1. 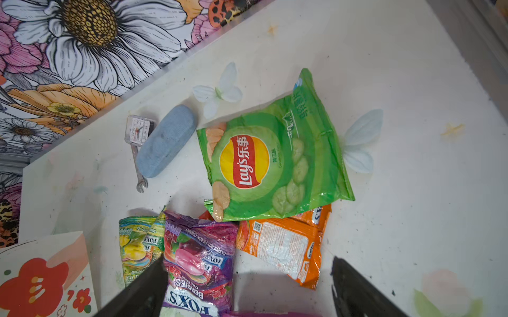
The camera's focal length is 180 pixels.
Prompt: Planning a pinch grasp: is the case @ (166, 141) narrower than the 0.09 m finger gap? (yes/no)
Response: yes

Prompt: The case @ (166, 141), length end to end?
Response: Physically, the case @ (166, 141) is about 0.159 m in length.

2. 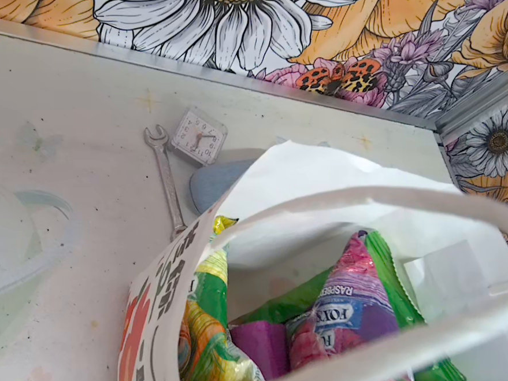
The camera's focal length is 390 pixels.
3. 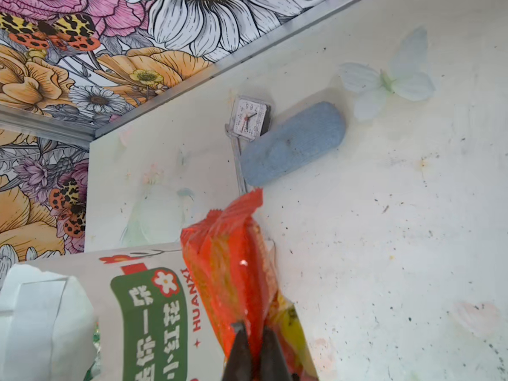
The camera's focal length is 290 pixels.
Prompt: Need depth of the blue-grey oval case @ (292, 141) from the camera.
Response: Measured from the camera, the blue-grey oval case @ (292, 141) is 0.372 m away.

